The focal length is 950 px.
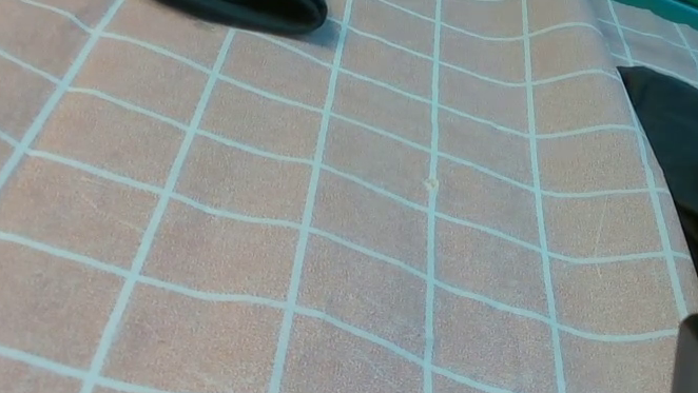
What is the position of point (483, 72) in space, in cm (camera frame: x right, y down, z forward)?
(6.7, -6.2, 46.6)

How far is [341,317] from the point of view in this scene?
0.995ft

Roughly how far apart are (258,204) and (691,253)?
0.17 meters

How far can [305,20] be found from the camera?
42.7cm

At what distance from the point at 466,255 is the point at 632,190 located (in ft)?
0.30

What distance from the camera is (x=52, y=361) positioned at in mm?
259

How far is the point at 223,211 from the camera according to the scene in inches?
12.79

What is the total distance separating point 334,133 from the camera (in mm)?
381

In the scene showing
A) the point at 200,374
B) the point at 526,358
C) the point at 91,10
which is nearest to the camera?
the point at 200,374

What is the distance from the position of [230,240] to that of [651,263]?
163mm

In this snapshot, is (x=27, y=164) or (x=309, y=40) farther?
(x=309, y=40)

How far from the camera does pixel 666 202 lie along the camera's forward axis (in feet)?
1.28

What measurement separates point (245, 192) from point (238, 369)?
8.0 cm

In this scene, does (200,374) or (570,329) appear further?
(570,329)

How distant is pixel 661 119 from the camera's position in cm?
47.7

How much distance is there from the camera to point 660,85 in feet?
1.63

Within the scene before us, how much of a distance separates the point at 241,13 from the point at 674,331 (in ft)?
0.73

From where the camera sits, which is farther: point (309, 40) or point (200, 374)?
point (309, 40)

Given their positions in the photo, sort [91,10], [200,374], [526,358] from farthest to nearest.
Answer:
[91,10] → [526,358] → [200,374]

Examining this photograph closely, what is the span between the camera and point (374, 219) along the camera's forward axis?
1.140ft

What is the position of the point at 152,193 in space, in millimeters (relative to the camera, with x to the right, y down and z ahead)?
(-65, -1, 320)

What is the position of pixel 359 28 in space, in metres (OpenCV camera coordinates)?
(0.005, -0.081, 0.453)

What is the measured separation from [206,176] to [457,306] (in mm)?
98
